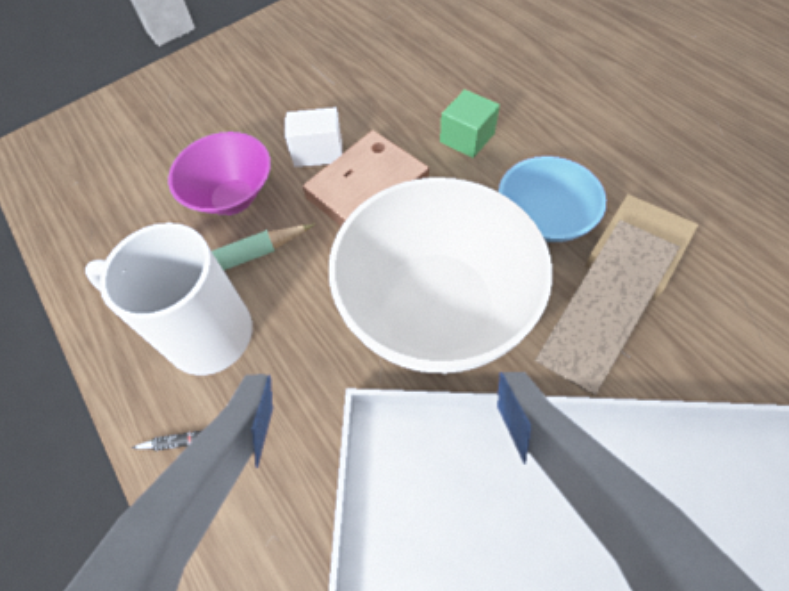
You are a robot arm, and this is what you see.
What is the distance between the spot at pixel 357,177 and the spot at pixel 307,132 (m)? Approximately 0.059 metres.
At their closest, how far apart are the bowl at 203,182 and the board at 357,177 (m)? Approximately 0.032 metres.
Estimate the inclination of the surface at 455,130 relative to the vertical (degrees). Approximately 1 degree.
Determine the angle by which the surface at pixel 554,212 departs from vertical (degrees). Approximately 90 degrees.
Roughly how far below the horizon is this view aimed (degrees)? Approximately 62 degrees.
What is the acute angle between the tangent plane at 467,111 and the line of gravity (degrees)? Approximately 89 degrees.
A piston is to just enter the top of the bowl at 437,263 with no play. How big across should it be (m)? Approximately 0.142 metres.
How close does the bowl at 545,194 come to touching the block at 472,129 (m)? Approximately 0.044 metres.
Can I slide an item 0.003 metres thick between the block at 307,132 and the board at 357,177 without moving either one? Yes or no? Yes.
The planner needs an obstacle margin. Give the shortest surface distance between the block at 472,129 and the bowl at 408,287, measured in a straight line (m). Approximately 0.080 metres.
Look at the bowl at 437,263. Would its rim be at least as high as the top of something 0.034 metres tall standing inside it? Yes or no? Yes.
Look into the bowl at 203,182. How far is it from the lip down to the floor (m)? Approximately 0.035 metres.
